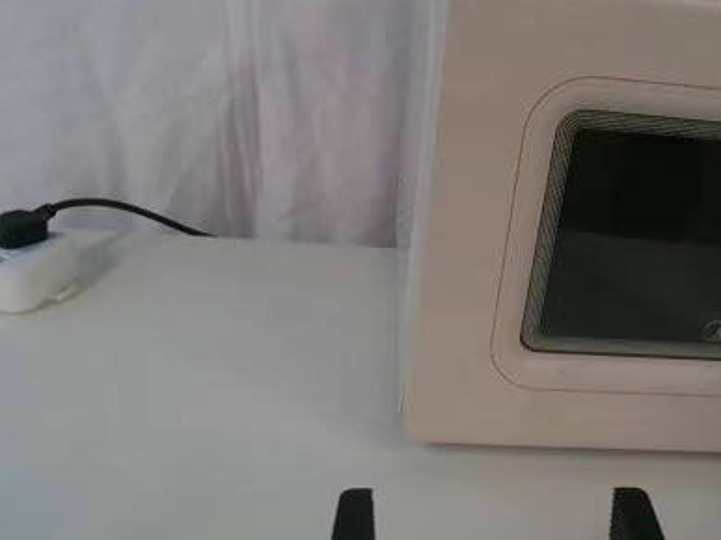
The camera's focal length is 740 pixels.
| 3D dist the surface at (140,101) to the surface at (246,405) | 0.35 m |
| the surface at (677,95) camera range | 0.30 m |
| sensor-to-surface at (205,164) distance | 0.70 m |
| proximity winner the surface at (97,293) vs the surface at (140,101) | the surface at (97,293) |
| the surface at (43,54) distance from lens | 0.66 m |
